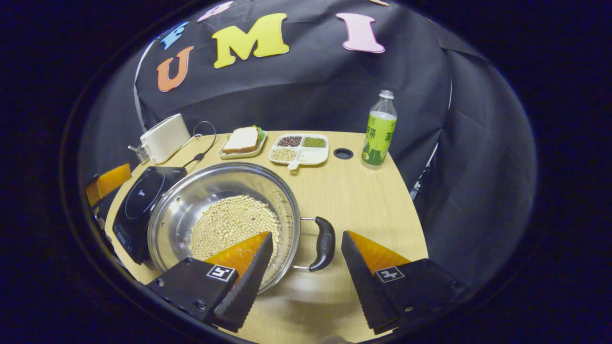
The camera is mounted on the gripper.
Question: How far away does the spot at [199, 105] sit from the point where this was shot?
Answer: 0.571 metres

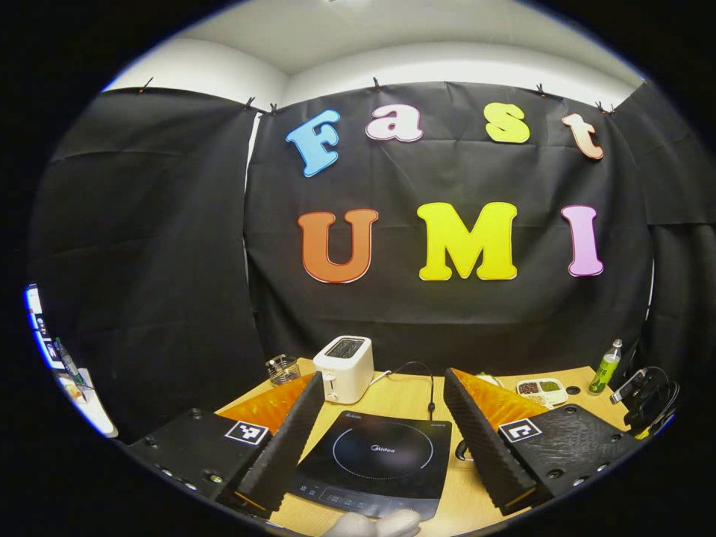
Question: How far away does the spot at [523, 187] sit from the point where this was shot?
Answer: 0.672 metres

